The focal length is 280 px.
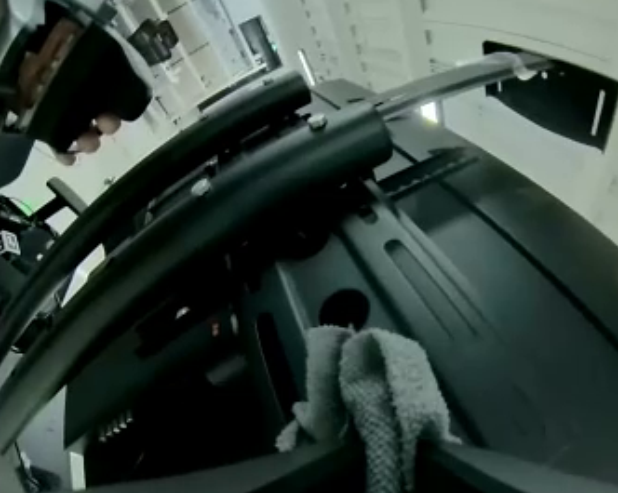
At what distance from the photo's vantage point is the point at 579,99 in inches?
9.92

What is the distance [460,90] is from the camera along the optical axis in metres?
0.27

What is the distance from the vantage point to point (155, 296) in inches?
8.09

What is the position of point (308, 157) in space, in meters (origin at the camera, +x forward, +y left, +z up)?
(0.189, 0.002, 0.059)

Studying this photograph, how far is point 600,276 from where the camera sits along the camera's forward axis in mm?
167

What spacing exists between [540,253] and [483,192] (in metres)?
0.11

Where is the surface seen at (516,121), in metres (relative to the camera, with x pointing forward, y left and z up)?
(1.488, -1.297, 0.900)

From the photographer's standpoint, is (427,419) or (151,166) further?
(151,166)

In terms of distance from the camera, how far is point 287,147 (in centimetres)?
19.1

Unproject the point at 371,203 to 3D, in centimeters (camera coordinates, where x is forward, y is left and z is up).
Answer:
(19.9, -4.3, 3.1)

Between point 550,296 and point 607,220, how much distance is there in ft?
5.53

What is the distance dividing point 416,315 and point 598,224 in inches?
73.56

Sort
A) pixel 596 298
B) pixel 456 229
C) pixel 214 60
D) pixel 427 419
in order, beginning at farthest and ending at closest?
pixel 214 60, pixel 456 229, pixel 596 298, pixel 427 419

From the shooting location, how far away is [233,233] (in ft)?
0.65

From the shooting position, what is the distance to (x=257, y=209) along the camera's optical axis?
195 millimetres

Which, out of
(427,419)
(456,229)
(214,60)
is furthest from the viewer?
(214,60)

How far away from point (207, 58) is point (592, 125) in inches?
207.23

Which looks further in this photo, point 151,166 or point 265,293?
point 151,166

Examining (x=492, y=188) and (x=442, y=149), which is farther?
(x=442, y=149)

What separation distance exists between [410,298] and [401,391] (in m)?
0.06

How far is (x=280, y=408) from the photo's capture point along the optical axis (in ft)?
0.43

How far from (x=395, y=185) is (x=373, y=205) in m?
0.10

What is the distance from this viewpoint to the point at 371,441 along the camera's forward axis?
0.08m
